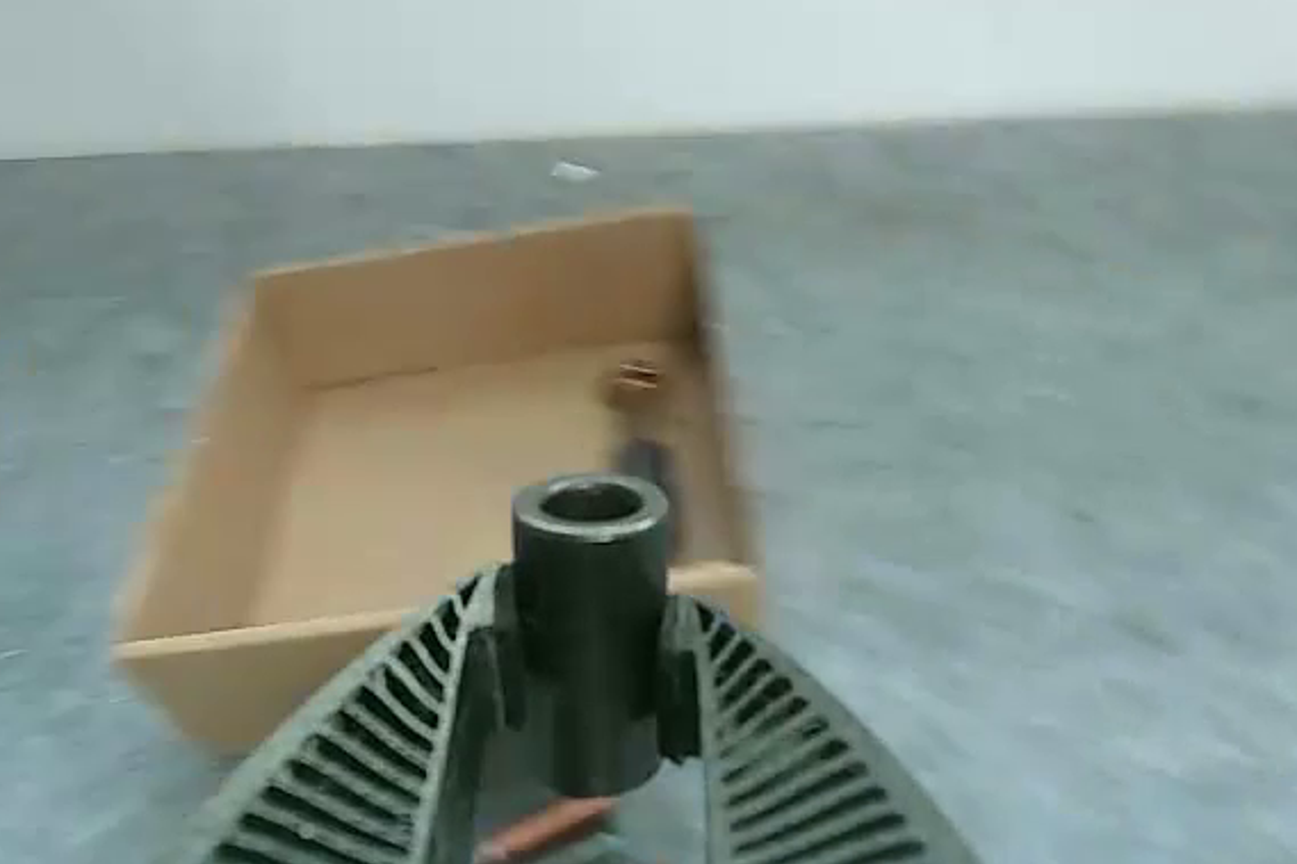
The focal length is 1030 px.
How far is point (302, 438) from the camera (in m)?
0.361
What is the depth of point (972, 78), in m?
0.421
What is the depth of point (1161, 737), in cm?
23.9
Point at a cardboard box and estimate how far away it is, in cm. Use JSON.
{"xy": [395, 388], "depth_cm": 37.5}
